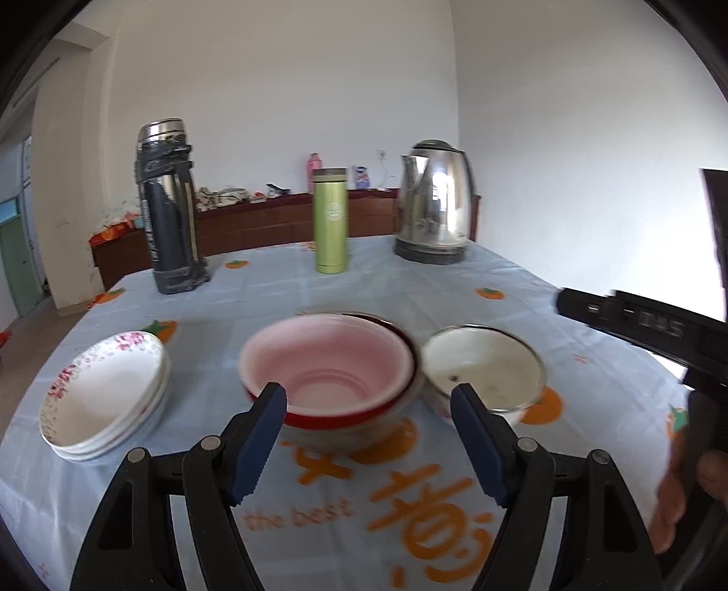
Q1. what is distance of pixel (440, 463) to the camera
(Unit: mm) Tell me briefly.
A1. Approximately 176mm.

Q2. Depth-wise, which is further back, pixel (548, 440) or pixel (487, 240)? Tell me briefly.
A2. Pixel (487, 240), I'd say.

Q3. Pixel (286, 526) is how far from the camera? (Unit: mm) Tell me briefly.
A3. 134mm from the camera.

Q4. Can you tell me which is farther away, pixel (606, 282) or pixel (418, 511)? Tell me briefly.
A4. Pixel (606, 282) lies farther out.

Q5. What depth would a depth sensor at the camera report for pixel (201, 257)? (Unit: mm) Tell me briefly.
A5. Looks like 450mm.

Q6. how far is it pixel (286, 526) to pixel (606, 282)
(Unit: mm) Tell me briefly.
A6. Estimated: 1731mm.

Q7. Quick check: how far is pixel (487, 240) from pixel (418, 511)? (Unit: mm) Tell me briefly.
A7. Around 2443mm.

